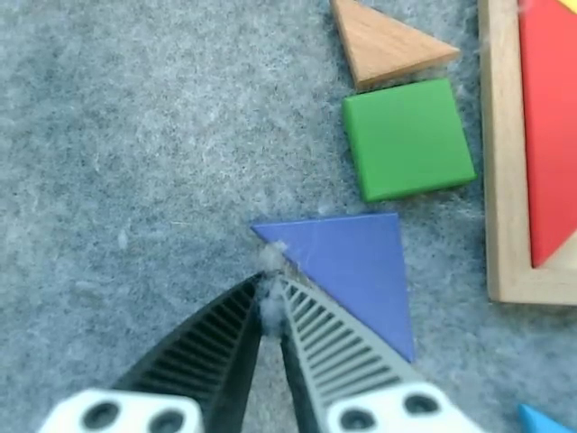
The range from the camera to pixel column 95, row 278 is 14.3 centimeters.
The range from the camera to pixel column 138, row 239 is 14.3 centimeters.
The range from the camera to pixel column 229, row 137 is 14.4 centimeters.
The range from the camera to pixel column 510, row 115 is 12.8 centimeters.
The range from the camera to pixel column 16, row 109 is 15.4 centimeters.
The range from the camera to pixel column 204, row 71 is 14.8 centimeters.
The range from the camera to pixel column 444, row 293 is 13.2 centimeters.
